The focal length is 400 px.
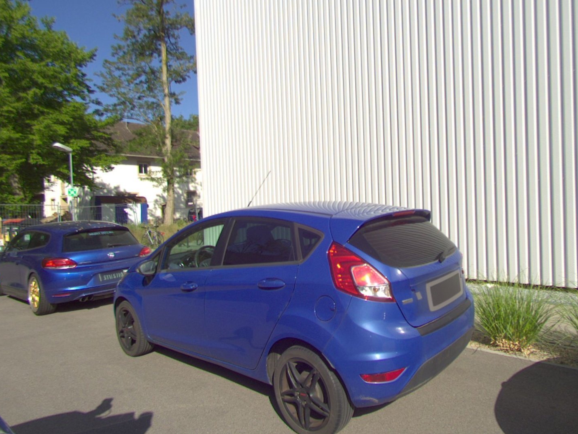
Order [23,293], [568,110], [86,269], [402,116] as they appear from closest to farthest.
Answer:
[568,110] → [86,269] → [402,116] → [23,293]

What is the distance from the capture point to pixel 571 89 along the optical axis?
5.21 metres

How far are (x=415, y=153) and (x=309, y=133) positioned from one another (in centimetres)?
253

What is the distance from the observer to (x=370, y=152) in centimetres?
755

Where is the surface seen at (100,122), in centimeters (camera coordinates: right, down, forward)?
(-1150, -562, 2528)

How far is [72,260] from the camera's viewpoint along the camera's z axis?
6.12 meters

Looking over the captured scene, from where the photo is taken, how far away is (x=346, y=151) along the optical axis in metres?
7.92

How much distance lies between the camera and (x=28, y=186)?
25.1 m

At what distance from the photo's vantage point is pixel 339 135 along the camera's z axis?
804cm

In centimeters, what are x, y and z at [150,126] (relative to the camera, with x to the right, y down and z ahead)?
(-966, -616, 2880)

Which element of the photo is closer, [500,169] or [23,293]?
[500,169]

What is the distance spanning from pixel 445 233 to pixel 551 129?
3.88m

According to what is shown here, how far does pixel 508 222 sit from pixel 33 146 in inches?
990

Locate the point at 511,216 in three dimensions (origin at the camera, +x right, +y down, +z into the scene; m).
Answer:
(3.30, -0.01, 5.84)

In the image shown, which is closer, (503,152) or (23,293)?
(503,152)

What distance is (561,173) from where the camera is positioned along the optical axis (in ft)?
17.4

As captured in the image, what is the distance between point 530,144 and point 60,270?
6.96m

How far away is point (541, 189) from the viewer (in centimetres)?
553

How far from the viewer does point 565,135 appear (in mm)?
5313

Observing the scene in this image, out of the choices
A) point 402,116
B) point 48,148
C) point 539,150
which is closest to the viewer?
point 539,150

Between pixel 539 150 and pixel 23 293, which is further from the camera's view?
pixel 23 293

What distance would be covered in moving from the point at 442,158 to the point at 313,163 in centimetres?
284

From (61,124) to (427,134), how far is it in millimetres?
21963
